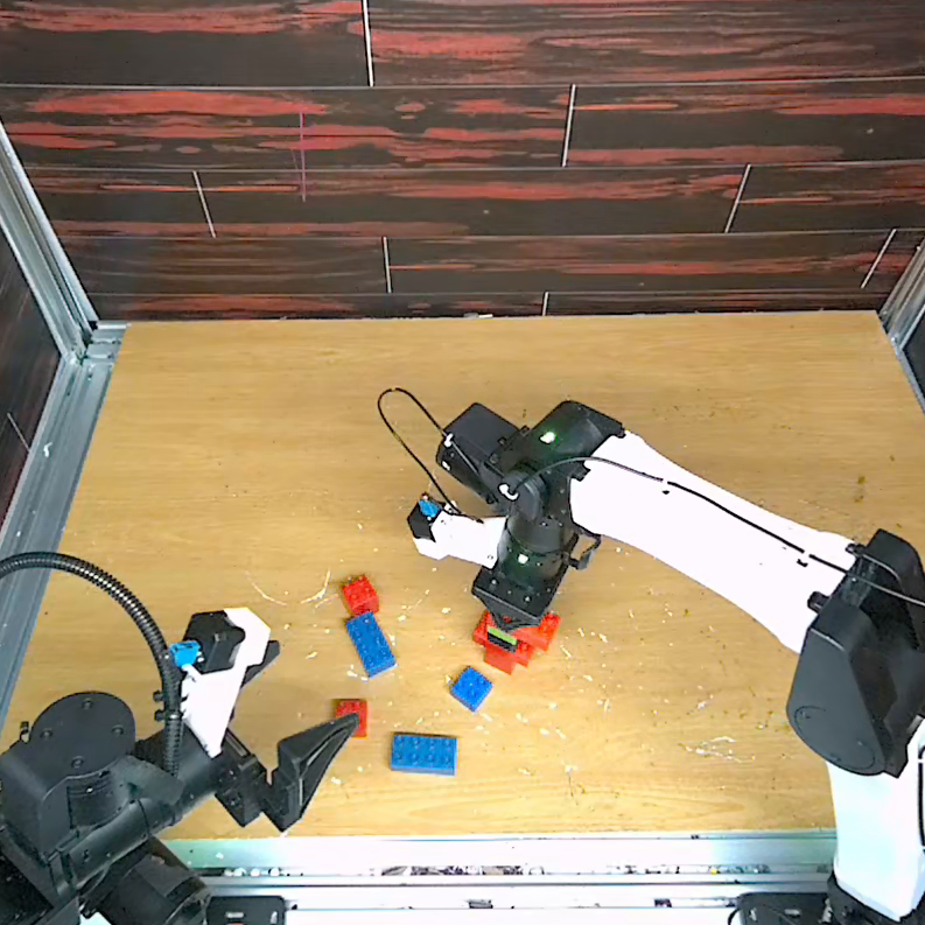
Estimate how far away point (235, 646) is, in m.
0.560
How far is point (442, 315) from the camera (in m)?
1.239
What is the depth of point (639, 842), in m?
0.828
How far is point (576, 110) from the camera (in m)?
0.976
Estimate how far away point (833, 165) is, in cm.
104.5
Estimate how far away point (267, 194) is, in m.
1.064
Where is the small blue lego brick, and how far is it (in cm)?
(471, 688), 88.4 cm
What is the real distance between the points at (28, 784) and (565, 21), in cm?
82.6
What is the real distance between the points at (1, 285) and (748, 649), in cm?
99.8
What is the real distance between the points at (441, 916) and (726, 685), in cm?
36.7
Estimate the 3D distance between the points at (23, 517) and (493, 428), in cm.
70.2
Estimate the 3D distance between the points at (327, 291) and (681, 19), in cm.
58.2
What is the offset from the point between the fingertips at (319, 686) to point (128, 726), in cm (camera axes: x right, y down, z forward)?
-8.8, -2.8, -16.1
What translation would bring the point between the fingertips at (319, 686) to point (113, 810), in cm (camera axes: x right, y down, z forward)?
-9.8, 2.3, -15.8
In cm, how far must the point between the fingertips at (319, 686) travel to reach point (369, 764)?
23.4
